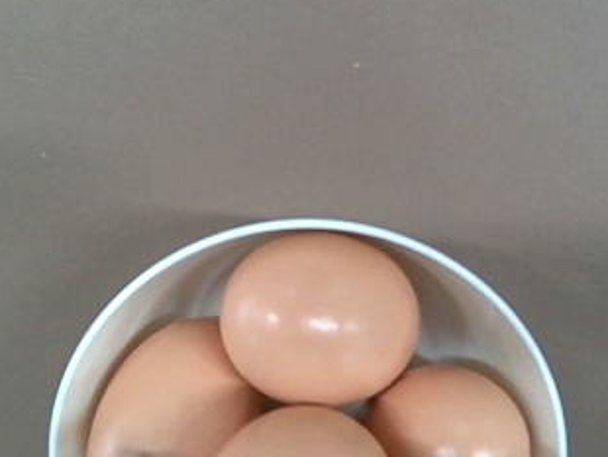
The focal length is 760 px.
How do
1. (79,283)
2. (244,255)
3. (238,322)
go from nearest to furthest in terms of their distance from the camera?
1. (238,322)
2. (244,255)
3. (79,283)

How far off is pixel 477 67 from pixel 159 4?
0.084 m

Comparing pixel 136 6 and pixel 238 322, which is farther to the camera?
pixel 136 6

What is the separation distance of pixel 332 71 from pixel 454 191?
0.151ft

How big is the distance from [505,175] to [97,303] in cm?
11.8

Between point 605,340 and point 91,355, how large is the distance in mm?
140

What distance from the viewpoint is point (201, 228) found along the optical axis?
0.685ft

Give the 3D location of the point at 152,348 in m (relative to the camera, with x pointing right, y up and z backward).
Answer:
(-0.036, -0.028, -0.180)

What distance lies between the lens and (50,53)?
20.0 centimetres

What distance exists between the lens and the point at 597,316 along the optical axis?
0.212 metres

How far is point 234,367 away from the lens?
17.9cm

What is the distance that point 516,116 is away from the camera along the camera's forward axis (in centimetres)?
20.1

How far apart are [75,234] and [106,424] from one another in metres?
0.060

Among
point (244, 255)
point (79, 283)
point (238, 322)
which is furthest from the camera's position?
point (79, 283)

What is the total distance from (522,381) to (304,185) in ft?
0.248

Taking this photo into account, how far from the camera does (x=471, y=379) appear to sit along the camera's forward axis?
178 mm

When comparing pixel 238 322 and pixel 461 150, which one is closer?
pixel 238 322

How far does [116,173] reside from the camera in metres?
0.206

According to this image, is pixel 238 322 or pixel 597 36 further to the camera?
pixel 597 36

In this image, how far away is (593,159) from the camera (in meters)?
0.203

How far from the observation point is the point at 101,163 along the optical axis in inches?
8.09

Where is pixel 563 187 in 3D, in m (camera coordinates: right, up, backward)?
(0.071, 0.011, -0.205)

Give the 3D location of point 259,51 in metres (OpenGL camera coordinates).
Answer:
(-0.011, 0.046, -0.199)
